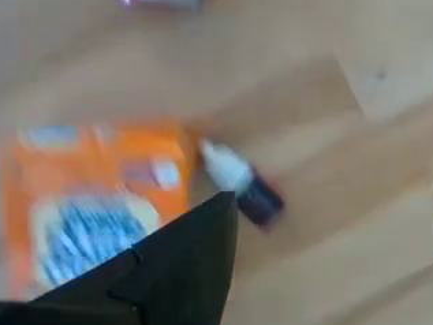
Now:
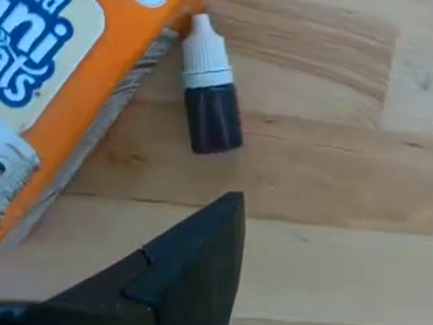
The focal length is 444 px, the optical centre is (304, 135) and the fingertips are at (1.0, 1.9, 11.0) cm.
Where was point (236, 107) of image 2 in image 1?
[265, 185]
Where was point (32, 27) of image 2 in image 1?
[118, 235]
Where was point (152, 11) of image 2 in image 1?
[176, 185]
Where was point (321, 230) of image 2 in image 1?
[374, 216]
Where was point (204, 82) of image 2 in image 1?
[235, 187]
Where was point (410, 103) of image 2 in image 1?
[379, 94]
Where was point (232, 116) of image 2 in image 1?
[266, 191]
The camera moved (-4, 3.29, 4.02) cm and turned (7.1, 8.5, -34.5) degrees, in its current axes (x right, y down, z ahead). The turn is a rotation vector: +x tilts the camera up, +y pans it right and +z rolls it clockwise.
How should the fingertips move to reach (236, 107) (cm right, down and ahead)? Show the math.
In image 1: (265, 185)
Lens distortion: small
Corrected for the turn = (265, 185) rotated by (-7.1, -8.5, 34.5) degrees = (161, 188)
Disparity in y = 188 − 107 = 81 px
Pixels from centre = 188 − 135 = 53 px
Depth = (focal length × move down − pixels from centre × move ahead) ÷ disparity = (444 × 3.29 − 53 × 4.02) ÷ 81 = (1460.76 − 213.06) ÷ 81 = 1247.7 ÷ 81 = 15.4 cm
Right of the camera = (x − centre x) × depth ÷ focal length = (236 − 304) × 15.4 ÷ 444 = -2.4 cm
Down from the camera = (y − centre y) × depth ÷ focal length = (107 − 135) × 15.4 ÷ 444 = -1.0 cm
Offset = (right, down, depth) − fingertips = (-2.4, -1.0, 15.4) − (1.0, 1.9, 11.0) = (-3.4, -2.9, 4.4) cm
Would closing now pinch that exact spot? no
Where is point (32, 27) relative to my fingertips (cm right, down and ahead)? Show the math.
In image 1: (118, 235)
Lens distortion: small
Corrected for the turn = (118, 235) rotated by (-7.1, -8.5, 34.5) degrees = (-11, 143)
Disparity in y = 143 − 27 = 116 px
Pixels from centre = 143 − 135 = 8 px
Depth = (focal length × move down − pixels from centre × move ahead) ÷ disparity = (444 × 3.29 − 8 × 4.02) ÷ 116 = (1460.76 − 32.16) ÷ 116 = 1428.6 ÷ 116 = 12.3 cm
Right of the camera = (x − centre x) × depth ÷ focal length = (32 − 304) × 12.3 ÷ 444 = -7.5 cm
Down from the camera = (y − centre y) × depth ÷ focal length = (27 − 135) × 12.3 ÷ 444 = -3.0 cm
Offset = (right, down, depth) − fingertips = (-7.5, -3.0, 12.3) − (1.0, 1.9, 11.0) = (-8.5, -4.9, 1.3) cm
Would closing now pinch that exact spot? no
